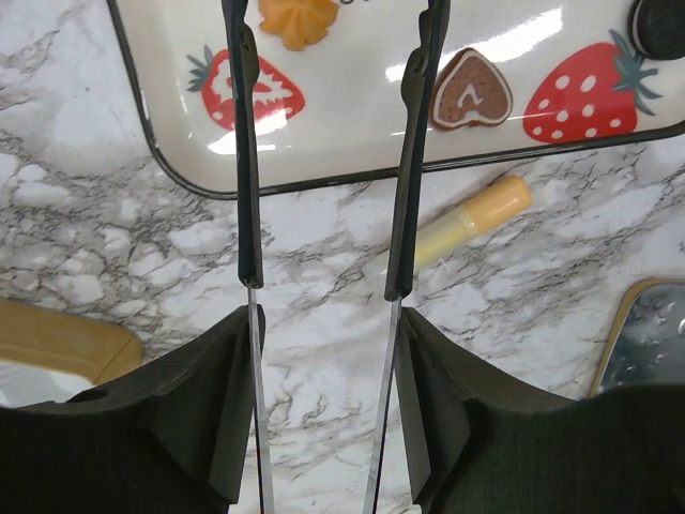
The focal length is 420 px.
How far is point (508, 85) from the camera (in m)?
0.254
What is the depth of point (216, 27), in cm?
23.5
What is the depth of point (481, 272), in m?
0.300
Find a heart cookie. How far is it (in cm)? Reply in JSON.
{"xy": [471, 99], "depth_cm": 24.6}
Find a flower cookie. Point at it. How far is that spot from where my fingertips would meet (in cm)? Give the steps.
Where the fingertips would meet: at (326, 315), depth ~ 14.9 cm
Flower cookie: at (298, 19), depth ~ 22.9 cm
Forward = object depth - fingertip depth = 22.9 - 14.9 = 8.0 cm
Right of the fingertips ~ -2.0 cm
Down from the fingertips ~ -15.2 cm
Straight-line distance = sqrt(forward**2 + right**2 + down**2) = sqrt(8.0**2 + (-2.0)**2 + (-15.2)**2) = 17.3 cm
